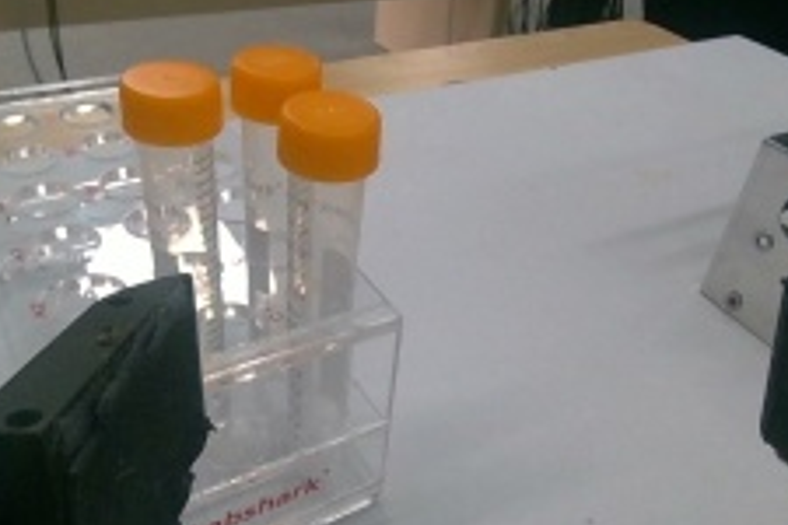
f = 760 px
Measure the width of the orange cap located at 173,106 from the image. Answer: Somewhere near 2.0 centimeters.
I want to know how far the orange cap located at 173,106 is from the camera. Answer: It's roughly 15.3 centimeters from the lens.
